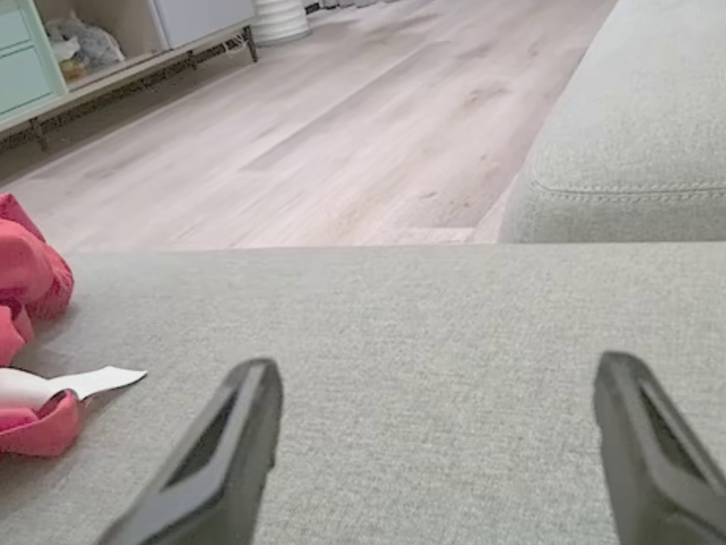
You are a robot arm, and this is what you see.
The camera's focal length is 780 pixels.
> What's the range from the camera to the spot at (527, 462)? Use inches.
About 8.9 inches from the camera.
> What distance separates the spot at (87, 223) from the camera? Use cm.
I'd estimate 179.5 centimetres.
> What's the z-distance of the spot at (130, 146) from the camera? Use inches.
It's about 92.7 inches away.
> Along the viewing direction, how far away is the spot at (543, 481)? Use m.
Maybe 0.216 metres.
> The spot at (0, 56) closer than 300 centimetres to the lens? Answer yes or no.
Yes
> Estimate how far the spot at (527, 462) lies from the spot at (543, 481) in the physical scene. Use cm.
About 1.0 centimetres apart.
